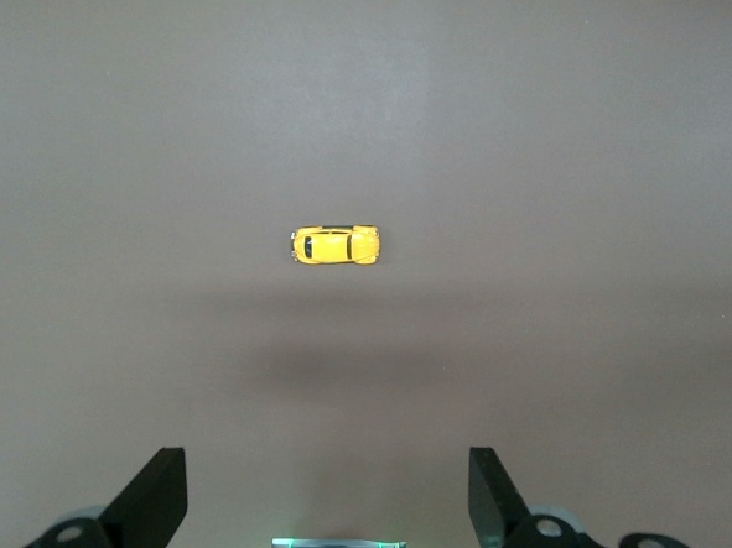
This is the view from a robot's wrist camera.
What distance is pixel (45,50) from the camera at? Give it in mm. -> 553mm
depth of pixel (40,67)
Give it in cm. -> 55.7cm
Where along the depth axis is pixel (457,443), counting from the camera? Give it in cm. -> 67.3cm
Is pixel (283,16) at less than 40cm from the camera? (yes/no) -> no
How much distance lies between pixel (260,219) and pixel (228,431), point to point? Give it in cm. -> 29.8cm
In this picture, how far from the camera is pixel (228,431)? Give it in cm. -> 66.0cm
